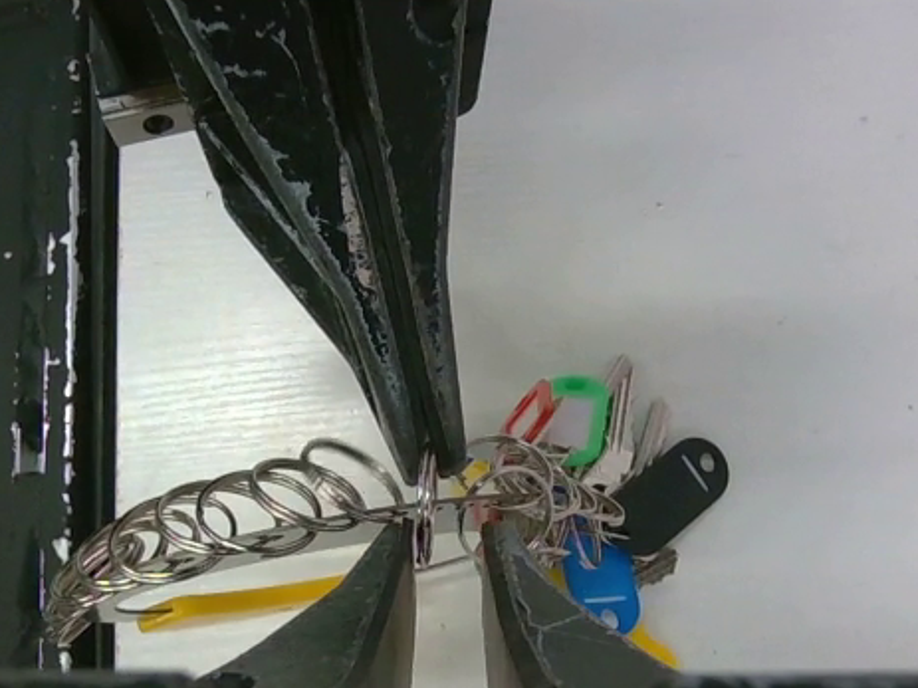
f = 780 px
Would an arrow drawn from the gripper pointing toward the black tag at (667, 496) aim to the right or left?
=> right
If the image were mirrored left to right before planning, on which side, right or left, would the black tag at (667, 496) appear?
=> left
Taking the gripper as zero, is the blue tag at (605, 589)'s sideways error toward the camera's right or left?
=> right
